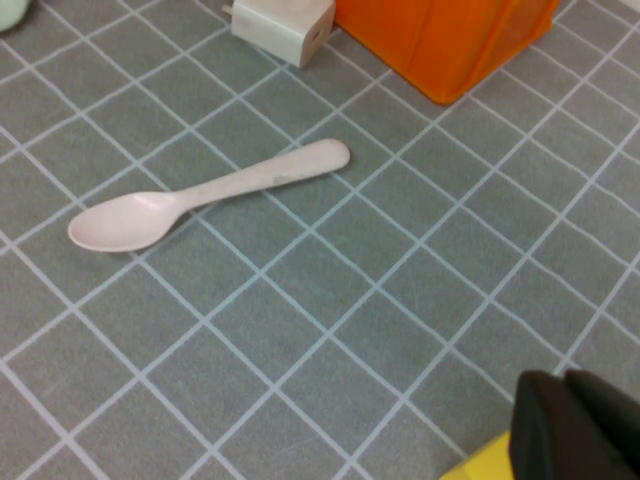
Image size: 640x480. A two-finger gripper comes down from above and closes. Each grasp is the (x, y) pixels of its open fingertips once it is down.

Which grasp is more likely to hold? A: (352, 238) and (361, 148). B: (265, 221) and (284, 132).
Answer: B

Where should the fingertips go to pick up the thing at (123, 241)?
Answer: [[209, 170], [234, 220]]

